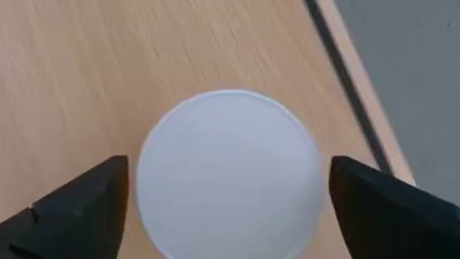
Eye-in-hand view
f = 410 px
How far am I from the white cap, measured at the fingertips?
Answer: 0.015 m
